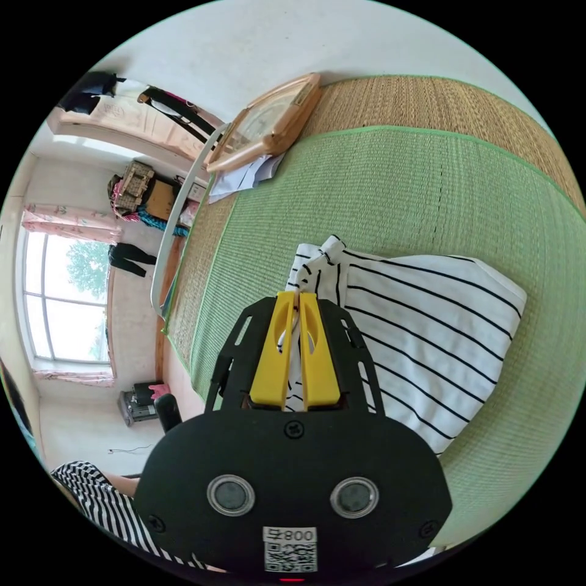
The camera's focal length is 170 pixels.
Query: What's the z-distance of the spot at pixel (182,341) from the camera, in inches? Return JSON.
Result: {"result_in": 22.9}
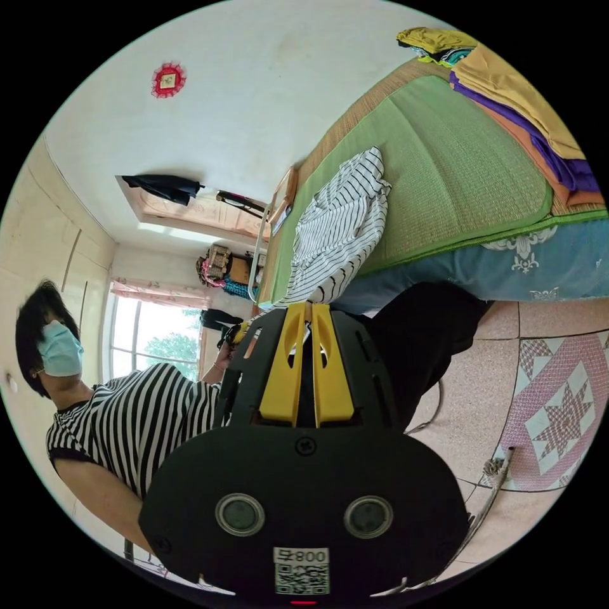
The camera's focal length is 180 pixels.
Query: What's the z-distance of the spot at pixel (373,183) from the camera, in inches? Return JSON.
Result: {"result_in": 16.3}
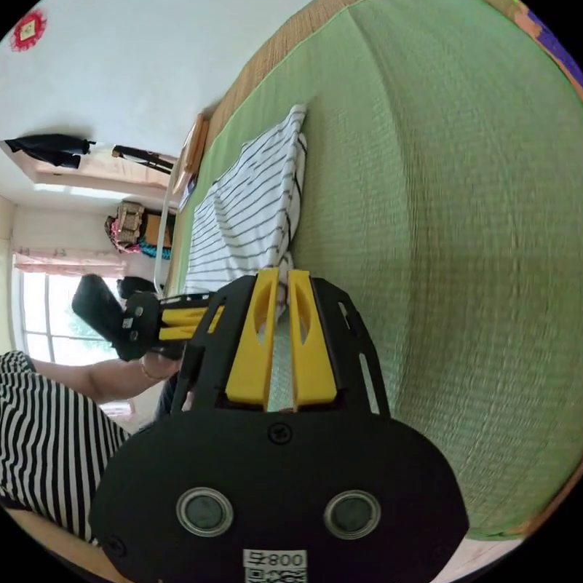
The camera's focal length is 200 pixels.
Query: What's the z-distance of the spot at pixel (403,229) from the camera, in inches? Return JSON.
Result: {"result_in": 5.9}
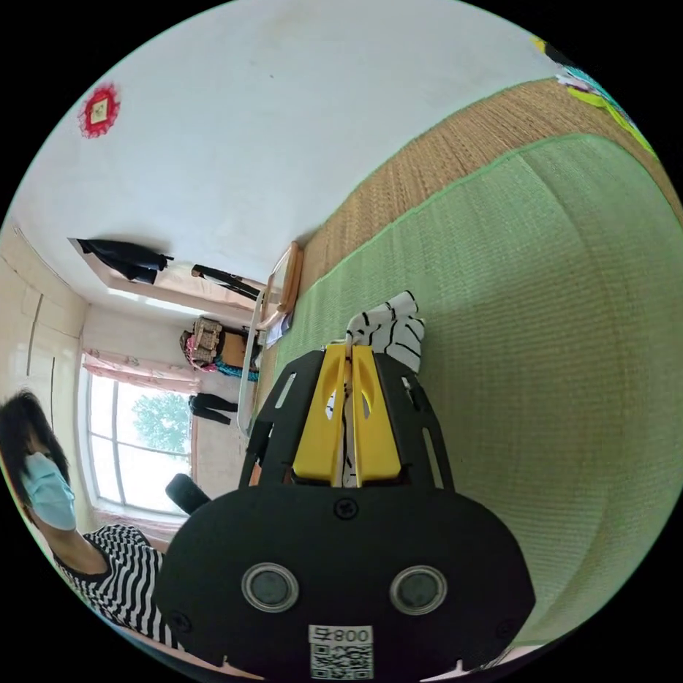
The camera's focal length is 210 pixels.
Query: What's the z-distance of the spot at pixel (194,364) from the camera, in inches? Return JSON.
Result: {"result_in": 86.4}
